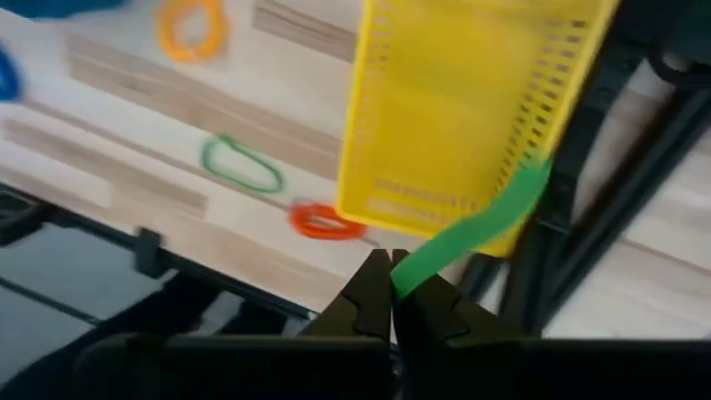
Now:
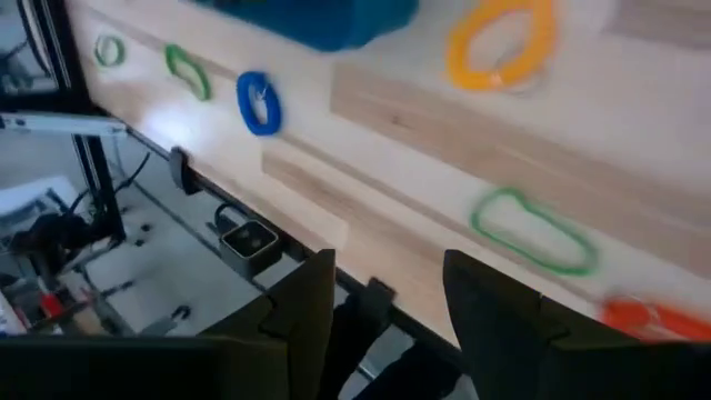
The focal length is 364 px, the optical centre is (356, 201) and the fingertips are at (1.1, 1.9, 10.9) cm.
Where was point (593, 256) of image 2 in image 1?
[280, 178]
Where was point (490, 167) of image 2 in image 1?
[206, 120]
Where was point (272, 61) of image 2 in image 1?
out of view
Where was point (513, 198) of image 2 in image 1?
[225, 142]
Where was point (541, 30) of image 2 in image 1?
[215, 21]
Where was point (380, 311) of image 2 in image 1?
[151, 255]
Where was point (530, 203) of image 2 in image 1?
[236, 145]
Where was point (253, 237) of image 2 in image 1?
[2, 208]
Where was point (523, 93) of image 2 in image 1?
[214, 66]
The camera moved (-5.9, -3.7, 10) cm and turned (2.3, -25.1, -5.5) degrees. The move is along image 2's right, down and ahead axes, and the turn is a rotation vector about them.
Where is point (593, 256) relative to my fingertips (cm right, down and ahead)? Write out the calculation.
Same point in image 1: (280, 178)
Lens distortion: small
With the camera's turn undone = (280, 178) rotated by (-2.3, 25.1, 5.5) degrees = (444, 193)
Shift in x = 444 − 593 = -149 px
Pixels from centre = 444 − 356 = 88 px
Depth = (focal length × move right − pixels from centre × move ahead) ÷ shift = (364 × (-5.9) − 88 × 10) ÷ (-149) = (-2147.6 − 880) ÷ (-149) = -3027.6 ÷ (-149) = 20.3 cm
Right of the camera ≈ 13.4 cm
Down from the camera ≈ 3.1 cm
From the fingertips = (right, down, depth) − fingertips = (13.4, 3.1, 20.3) − (1.1, 1.9, 10.9) = (12.3, 1.2, 9.4) cm
Would the fingertips close on that exact spot? no
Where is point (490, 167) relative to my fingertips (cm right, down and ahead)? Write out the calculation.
Same point in image 1: (206, 120)
Lens distortion: small
With the camera's turn undone = (206, 120) rotated by (-2.3, 25.1, 5.5) degrees = (380, 135)
Shift in x = 380 − 490 = -110 px
Pixels from centre = 380 − 356 = 24 px
Depth = (focal length × move right − pixels from centre × move ahead) ÷ shift = (364 × (-5.9) − 24 × 10) ÷ (-110) = (-2147.6 − 240) ÷ (-110) = -2387.6 ÷ (-110) = 21.7 cm
Right of the camera = (x − centre x) × depth ÷ focal length = (490 − 356) × 21.7 ÷ 364 = 8.0 cm
Down from the camera = (y − centre y) × depth ÷ focal length = (167 − 201) × 21.7 ÷ 364 = -2.0 cm
From the fingertips = (right, down, depth) − fingertips = (8.0, -2.0, 21.7) − (1.1, 1.9, 10.9) = (6.9, -3.9, 10.8) cm
Would the fingertips close on that exact spot? no
